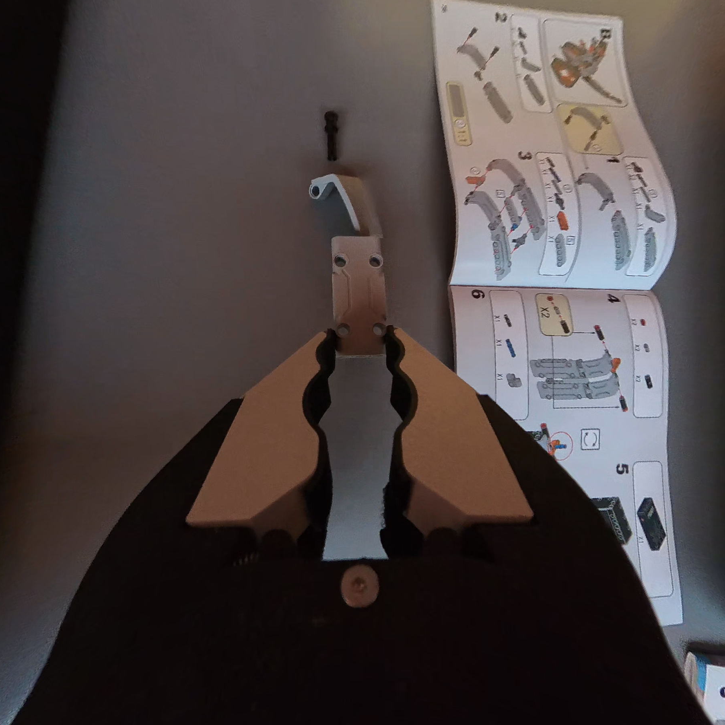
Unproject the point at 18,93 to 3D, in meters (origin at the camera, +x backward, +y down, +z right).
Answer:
(-0.148, -0.122, -0.155)

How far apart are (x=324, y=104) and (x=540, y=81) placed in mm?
131

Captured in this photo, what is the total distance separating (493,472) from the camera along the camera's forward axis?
0.237 ft

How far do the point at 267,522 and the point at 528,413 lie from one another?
0.152m

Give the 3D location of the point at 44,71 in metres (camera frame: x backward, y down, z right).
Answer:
(-0.156, -0.139, -0.151)

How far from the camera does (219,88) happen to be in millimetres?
174

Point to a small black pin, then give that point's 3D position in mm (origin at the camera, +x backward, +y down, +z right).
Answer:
[332,135], at (-173, -121, -16)

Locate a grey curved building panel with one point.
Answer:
(348, 200)

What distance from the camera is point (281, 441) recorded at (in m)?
0.081

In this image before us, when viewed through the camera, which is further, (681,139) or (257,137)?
(681,139)

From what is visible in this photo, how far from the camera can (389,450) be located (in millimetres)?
166

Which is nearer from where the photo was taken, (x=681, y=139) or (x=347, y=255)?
(x=347, y=255)

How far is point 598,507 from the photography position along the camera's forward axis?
0.174 meters

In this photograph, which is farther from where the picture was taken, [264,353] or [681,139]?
[681,139]

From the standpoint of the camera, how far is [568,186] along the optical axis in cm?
17.3

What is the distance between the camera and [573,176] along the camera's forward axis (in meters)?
0.175

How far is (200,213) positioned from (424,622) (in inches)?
7.45

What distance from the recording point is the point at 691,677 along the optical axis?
0.170 meters

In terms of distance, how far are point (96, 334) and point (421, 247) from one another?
0.552ft

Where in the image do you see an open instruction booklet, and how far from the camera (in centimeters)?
(565,233), 17.0 centimeters
